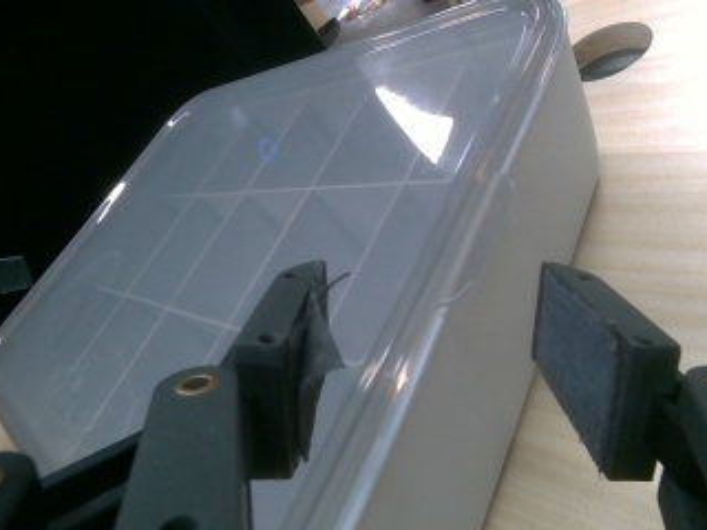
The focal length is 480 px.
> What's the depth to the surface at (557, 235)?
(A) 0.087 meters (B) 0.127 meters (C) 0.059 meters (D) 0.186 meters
D
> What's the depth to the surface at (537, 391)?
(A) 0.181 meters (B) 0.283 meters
A
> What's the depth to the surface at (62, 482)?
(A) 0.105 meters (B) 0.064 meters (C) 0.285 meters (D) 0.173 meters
B
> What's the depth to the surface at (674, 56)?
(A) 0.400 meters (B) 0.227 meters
B
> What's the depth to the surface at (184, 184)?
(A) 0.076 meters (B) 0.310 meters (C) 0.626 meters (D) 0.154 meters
B
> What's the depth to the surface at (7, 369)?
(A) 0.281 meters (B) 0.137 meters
A
